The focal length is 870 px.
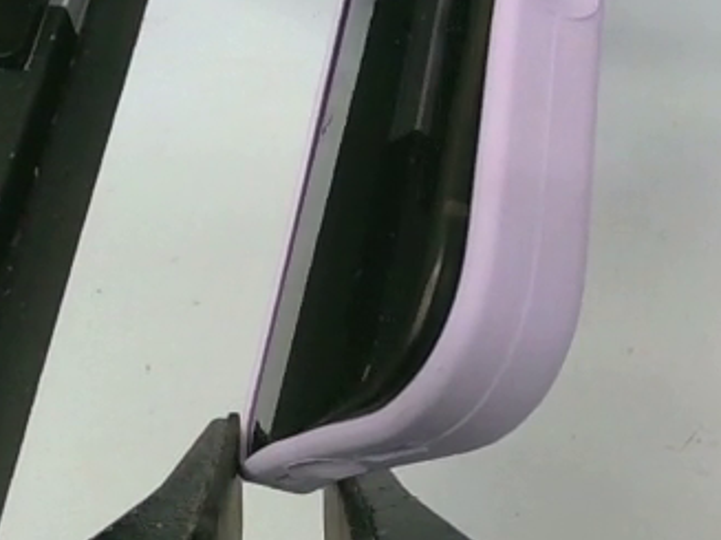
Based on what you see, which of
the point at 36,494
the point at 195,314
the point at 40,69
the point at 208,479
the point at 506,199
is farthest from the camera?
the point at 40,69

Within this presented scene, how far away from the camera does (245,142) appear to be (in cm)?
39.4

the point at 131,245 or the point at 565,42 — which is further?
the point at 131,245

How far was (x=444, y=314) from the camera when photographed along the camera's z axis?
3.43 inches

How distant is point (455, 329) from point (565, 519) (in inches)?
9.85

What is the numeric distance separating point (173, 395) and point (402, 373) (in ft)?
0.839

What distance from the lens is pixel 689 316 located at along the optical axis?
350 mm

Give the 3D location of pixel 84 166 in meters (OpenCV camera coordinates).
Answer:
(-0.129, -0.048, 0.400)

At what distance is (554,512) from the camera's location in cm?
31.1

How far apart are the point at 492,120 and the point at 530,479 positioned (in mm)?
255

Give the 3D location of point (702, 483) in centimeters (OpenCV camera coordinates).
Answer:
(12.3, 7.8, 31.6)

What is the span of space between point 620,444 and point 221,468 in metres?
0.240

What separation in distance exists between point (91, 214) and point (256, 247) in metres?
0.076

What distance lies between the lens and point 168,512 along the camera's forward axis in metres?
0.099

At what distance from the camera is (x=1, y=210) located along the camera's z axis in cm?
37.7

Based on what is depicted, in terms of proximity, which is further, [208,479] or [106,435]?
[106,435]

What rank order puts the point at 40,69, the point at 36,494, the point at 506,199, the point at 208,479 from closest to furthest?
the point at 506,199, the point at 208,479, the point at 36,494, the point at 40,69

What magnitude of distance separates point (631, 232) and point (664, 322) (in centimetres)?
4.2

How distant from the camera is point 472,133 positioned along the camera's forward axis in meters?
0.087

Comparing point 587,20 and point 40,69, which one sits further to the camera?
point 40,69

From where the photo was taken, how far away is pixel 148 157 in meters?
0.391

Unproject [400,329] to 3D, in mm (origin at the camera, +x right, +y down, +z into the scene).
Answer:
(4, 7, 96)

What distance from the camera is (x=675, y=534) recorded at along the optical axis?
1.007ft
